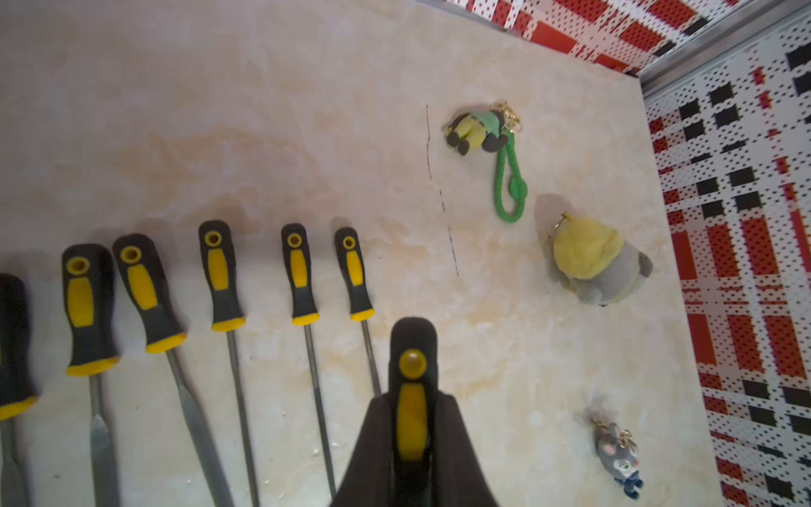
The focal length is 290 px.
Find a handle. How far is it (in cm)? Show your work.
Pixel: (139, 266)
Edge pixels: (129, 234), (168, 349)
Size in pixels = √((168 - 129)² + (349 - 234)²) = 121 px
True size ≈ 6.1 cm
Distance from the camera = focal length · true size / size in pixels = 290 · 6.1 / 121 = 14.6 cm
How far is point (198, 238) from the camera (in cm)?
17.5
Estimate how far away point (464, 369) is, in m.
0.23
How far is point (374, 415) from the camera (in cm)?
8.1
